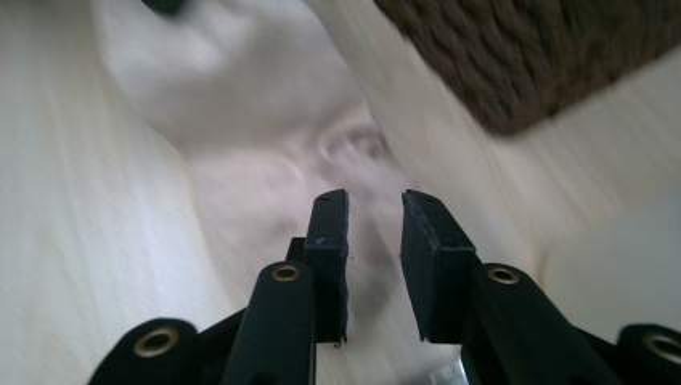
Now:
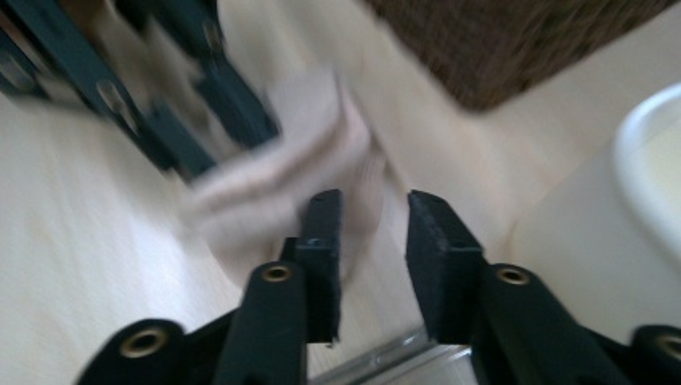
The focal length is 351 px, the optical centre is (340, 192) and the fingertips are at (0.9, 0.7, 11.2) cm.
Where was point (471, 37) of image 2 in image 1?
[503, 59]
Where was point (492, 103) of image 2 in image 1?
[521, 127]
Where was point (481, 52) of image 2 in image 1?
[513, 74]
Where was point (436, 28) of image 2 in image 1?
[467, 51]
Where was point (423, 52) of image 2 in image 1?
[449, 75]
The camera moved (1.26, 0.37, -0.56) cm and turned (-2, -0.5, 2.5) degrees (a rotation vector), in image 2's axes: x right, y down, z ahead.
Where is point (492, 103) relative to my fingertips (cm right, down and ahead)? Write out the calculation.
In image 1: (521, 127)
Lens distortion: small
With the camera's turn undone = (521, 127) rotated by (2, 0.5, -2.5) degrees = (523, 106)
Disparity in x = 523 - 492 = 31 px
Pixels from centre = 523 - 340 = 183 px
Depth = (focal length × move right - pixels from centre × move ahead) / disparity = (351 × 1.26 - 183 × (-0.56)) / 31 = (442.26 - (-102.48)) / 31 = 544.74 / 31 = 17.6 cm
Right of the camera = (x - centre x) × depth / focal length = (492 - 340) × 17.6 / 351 = 7.6 cm
Down from the camera = (y - centre y) × depth / focal length = (103 - 192) × 17.6 / 351 = -4.5 cm
Offset = (right, down, depth) - fingertips = (7.6, -4.5, 17.6) - (0.9, 0.7, 11.2) = (6.7, -5.2, 6.4) cm
Between the fingers? no
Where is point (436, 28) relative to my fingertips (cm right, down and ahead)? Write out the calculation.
In image 1: (467, 51)
Lens distortion: small
With the camera's turn undone = (467, 51) rotated by (2, 0.5, -2.5) degrees = (466, 30)
Disparity in x = 466 - 436 = 30 px
Pixels from centre = 466 - 340 = 126 px
Depth = (focal length × move right - pixels from centre × move ahead) / disparity = (351 × 1.26 - 126 × (-0.56)) / 30 = (442.26 - (-70.56)) / 30 = 512.82 / 30 = 17.1 cm
Right of the camera = (x - centre x) × depth / focal length = (436 - 340) × 17.1 / 351 = 4.7 cm
Down from the camera = (y - centre y) × depth / focal length = (28 - 192) × 17.1 / 351 = -8.0 cm
Offset = (right, down, depth) - fingertips = (4.7, -8.0, 17.1) - (0.9, 0.7, 11.2) = (3.8, -8.7, 5.9) cm
Between the fingers? no
